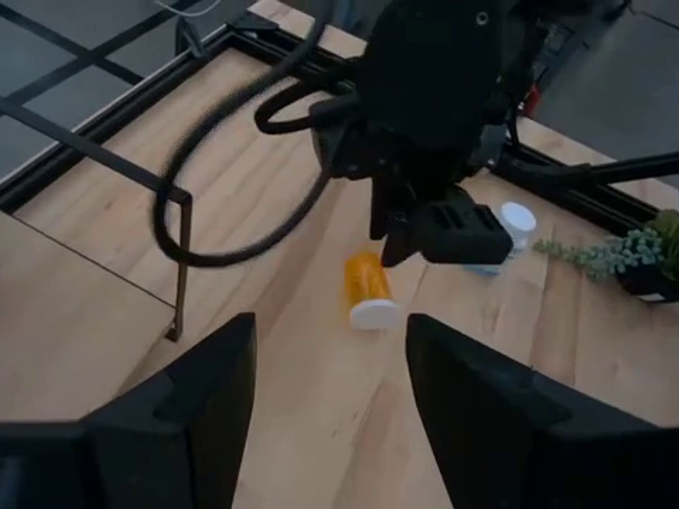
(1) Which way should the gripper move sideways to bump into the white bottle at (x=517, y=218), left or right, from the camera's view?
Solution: right
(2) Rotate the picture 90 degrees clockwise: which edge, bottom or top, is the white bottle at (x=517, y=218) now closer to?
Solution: bottom
